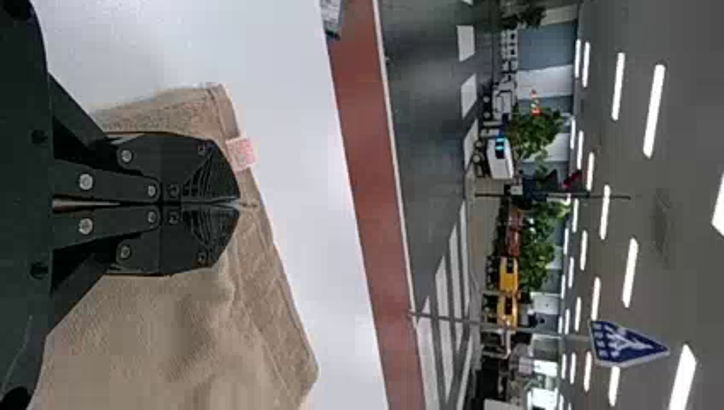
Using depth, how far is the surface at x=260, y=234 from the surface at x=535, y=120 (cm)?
980.1
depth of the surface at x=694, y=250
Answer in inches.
156.9
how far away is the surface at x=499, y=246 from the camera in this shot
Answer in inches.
460.8
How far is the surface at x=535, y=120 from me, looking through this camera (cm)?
891.1
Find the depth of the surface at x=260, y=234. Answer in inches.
13.1
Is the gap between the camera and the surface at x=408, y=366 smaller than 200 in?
yes
